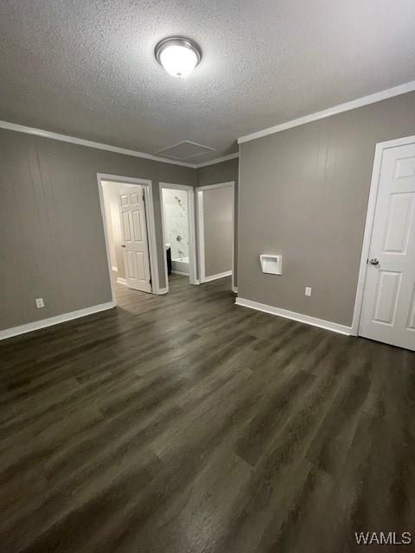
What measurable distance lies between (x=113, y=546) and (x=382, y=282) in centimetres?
296

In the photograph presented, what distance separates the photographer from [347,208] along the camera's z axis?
2.59m

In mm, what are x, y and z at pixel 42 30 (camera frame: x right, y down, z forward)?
(-1056, -1577, 1462)

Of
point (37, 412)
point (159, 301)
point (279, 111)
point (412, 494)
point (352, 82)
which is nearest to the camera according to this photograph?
point (412, 494)

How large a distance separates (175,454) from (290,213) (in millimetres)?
2862

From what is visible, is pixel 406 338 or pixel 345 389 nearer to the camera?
pixel 345 389

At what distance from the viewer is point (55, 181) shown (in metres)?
3.11

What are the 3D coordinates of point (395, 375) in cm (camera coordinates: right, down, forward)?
(168, 89, 204)

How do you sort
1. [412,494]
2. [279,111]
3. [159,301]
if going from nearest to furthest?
[412,494]
[279,111]
[159,301]

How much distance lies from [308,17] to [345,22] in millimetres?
255

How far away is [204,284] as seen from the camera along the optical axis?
5.22 metres

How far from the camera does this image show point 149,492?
3.91 ft

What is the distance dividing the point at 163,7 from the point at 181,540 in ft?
9.02

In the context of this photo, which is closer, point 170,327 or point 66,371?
point 66,371

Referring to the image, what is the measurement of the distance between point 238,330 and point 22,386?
2.25 meters

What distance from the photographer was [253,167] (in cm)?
330

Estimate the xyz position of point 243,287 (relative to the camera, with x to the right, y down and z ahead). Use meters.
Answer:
(0.59, 0.18, 3.77)

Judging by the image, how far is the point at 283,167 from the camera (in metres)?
3.02

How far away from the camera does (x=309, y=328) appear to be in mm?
2947

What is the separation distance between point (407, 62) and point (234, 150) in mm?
2404

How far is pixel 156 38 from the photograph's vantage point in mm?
1554

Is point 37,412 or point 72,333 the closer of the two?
point 37,412

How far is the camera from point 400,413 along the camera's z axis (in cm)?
165
